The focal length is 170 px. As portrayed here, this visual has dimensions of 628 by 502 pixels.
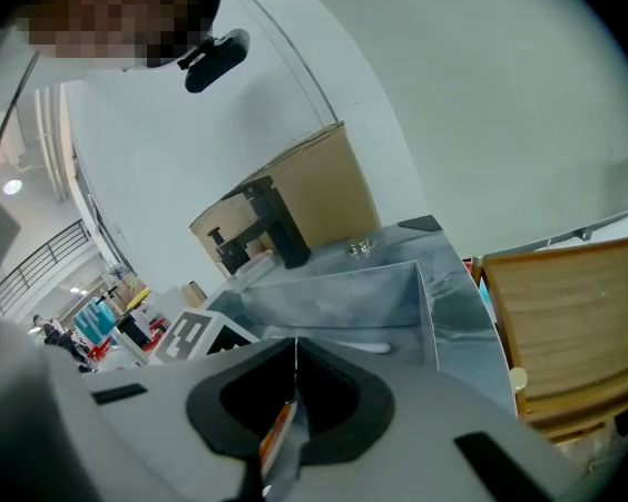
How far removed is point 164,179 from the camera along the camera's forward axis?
467 millimetres

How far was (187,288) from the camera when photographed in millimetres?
808

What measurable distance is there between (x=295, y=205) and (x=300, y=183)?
0.049 meters

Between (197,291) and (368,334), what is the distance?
0.930 m

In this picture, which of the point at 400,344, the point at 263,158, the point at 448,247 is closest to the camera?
the point at 448,247

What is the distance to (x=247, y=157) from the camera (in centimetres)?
35.4

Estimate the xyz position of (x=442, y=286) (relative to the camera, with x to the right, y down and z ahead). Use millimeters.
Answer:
(124, 33, 140)

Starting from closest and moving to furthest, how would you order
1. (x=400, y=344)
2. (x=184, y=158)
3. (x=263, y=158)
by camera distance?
(x=400, y=344) < (x=263, y=158) < (x=184, y=158)

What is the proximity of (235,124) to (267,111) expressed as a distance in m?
0.090

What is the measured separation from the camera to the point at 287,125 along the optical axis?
295 mm

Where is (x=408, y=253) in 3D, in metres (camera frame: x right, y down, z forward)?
(0.124, 0.002, 0.208)

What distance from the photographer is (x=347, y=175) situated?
288 mm

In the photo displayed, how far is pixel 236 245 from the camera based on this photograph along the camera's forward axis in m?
0.201

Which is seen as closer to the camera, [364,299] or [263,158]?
[364,299]

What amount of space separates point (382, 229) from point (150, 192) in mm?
891

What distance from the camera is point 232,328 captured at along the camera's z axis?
118 millimetres

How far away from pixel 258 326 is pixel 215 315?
334 mm

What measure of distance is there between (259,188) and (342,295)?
21.3cm

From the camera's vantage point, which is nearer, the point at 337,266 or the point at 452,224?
the point at 337,266

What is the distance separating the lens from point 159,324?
586 millimetres

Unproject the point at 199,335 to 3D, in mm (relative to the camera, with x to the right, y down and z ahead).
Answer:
(-87, 64, 103)

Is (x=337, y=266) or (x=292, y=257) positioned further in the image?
(x=292, y=257)

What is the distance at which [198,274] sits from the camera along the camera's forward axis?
71.6 centimetres
